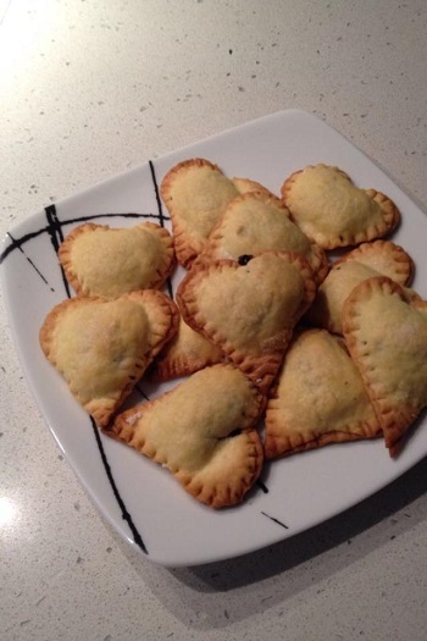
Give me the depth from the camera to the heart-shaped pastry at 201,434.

52.8 centimeters.

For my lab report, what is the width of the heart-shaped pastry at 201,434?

7.5 centimeters.

